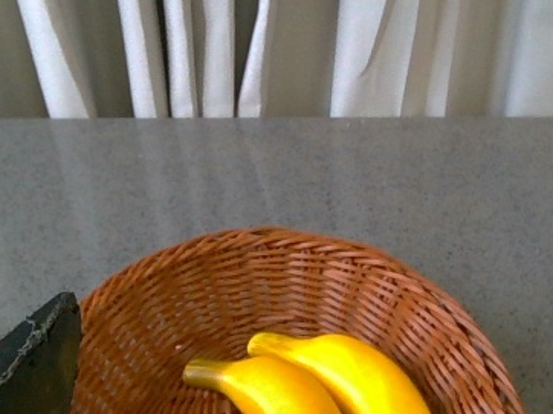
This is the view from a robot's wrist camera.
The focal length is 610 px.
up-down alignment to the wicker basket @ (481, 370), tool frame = 164mm down
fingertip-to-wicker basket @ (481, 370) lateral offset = 90mm to the right
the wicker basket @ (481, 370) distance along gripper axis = 136mm
